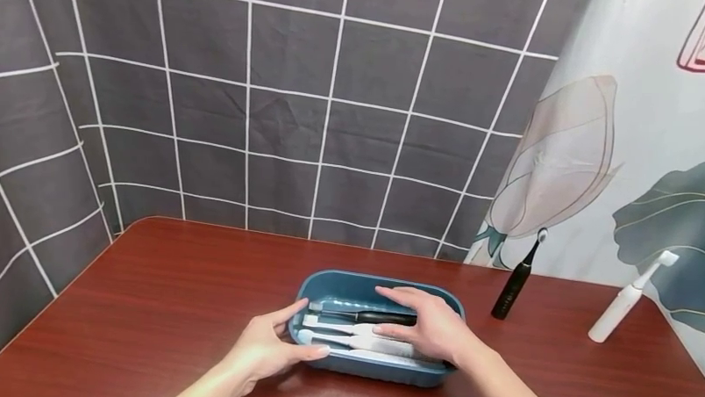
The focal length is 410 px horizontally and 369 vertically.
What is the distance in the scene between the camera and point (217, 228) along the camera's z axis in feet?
2.563

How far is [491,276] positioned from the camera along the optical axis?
775mm

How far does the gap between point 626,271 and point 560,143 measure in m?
0.338

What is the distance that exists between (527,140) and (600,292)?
36.8cm

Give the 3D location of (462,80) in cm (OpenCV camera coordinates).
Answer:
(15.9, -18.9, 60.0)

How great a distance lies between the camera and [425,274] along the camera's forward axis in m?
0.775

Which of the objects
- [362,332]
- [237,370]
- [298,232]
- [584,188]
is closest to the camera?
[237,370]

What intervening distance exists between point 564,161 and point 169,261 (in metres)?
0.651

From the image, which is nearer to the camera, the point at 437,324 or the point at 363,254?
the point at 437,324

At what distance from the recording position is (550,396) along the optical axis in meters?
0.550

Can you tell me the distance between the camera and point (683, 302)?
0.706 metres

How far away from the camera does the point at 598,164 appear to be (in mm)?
646

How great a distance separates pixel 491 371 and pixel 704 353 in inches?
17.74

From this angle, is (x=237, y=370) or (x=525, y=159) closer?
(x=237, y=370)

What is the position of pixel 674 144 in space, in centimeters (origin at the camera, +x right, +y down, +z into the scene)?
(49.4, -9.1, 63.2)

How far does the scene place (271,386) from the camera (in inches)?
20.80

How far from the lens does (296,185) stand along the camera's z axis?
0.731 m

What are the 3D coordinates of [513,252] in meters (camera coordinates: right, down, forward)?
(0.294, 0.110, 0.744)

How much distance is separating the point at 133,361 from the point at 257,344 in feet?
0.657

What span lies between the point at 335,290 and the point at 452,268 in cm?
26.2

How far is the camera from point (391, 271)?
772mm

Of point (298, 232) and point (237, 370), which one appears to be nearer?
point (237, 370)

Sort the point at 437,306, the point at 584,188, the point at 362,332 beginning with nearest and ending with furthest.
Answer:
1. the point at 437,306
2. the point at 362,332
3. the point at 584,188
